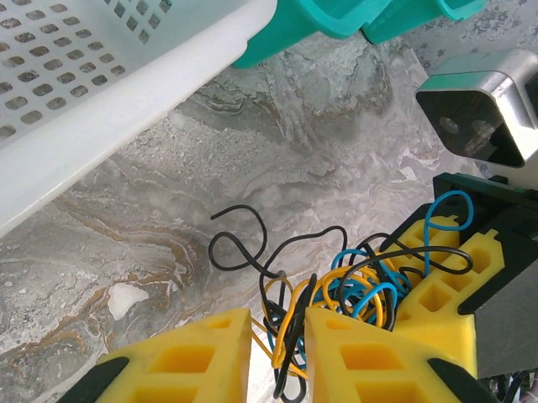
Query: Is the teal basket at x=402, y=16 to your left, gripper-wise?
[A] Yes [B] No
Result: B
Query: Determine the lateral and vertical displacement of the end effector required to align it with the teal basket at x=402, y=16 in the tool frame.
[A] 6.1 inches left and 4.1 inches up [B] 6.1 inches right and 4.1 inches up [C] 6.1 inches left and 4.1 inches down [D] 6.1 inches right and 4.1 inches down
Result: B
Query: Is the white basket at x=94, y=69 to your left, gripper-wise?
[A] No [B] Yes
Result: B
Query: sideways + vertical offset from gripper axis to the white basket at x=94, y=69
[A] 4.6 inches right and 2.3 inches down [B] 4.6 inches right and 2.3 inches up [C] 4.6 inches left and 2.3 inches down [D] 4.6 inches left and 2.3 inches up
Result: D
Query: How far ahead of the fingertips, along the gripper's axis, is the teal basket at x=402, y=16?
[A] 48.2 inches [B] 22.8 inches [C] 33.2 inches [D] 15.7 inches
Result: D
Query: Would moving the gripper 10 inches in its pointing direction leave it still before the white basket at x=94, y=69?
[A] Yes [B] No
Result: B
